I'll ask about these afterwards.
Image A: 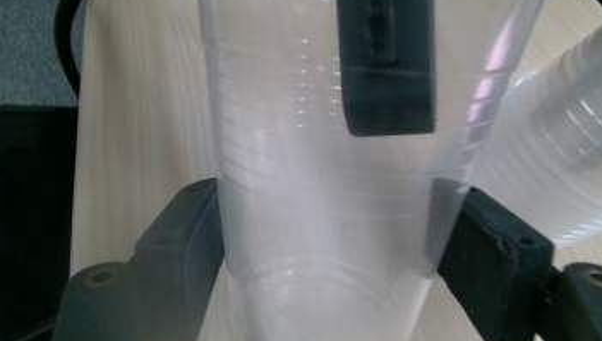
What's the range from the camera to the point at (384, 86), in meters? 0.074 meters
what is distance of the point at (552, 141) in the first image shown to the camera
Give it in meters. 0.137 meters
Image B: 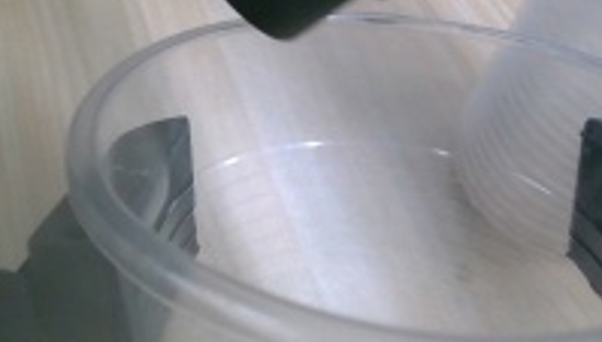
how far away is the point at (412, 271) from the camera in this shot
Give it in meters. 0.190 meters
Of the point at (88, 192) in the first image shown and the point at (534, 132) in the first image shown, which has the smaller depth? the point at (534, 132) in the first image shown
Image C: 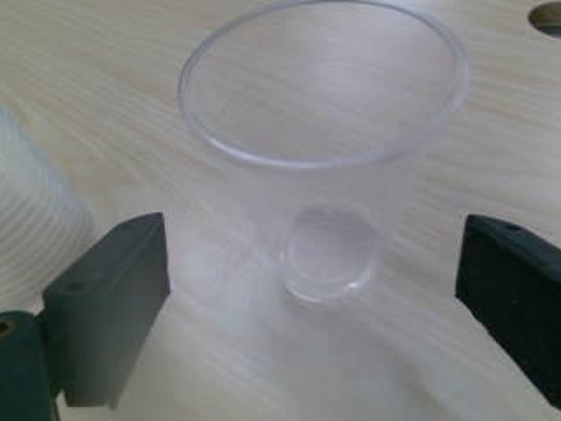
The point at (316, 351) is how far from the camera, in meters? 0.143 meters
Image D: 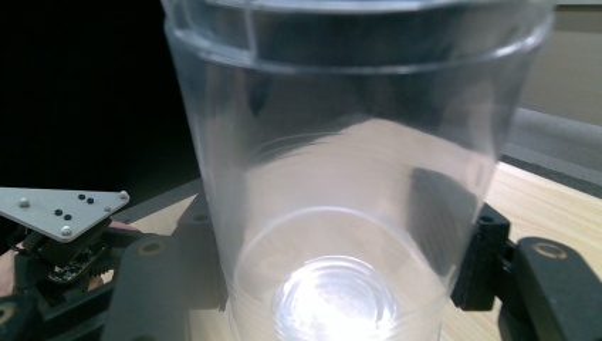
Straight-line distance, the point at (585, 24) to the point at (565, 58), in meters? 0.122 meters
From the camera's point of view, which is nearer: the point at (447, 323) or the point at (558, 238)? the point at (447, 323)
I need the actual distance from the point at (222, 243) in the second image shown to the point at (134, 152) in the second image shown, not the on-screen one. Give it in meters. 0.072 meters
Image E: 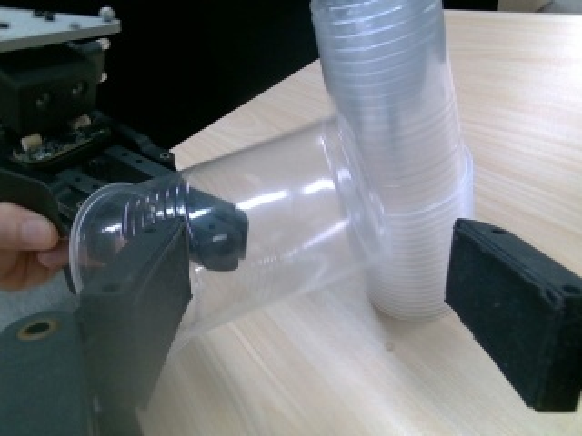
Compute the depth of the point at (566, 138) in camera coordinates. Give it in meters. 0.320 meters
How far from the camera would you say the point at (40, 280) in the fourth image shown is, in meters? 0.227 meters
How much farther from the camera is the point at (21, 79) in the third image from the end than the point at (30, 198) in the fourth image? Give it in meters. 0.069 meters
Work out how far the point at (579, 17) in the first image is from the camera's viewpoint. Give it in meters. 0.456 meters
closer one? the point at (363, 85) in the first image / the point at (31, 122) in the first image the point at (363, 85) in the first image
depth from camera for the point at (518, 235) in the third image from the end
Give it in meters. 0.084 meters
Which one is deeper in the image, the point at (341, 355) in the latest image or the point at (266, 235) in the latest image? the point at (341, 355) in the latest image
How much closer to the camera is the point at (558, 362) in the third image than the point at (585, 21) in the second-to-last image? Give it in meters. 1.042 meters
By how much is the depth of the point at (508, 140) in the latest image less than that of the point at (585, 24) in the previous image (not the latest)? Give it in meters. 0.776 meters
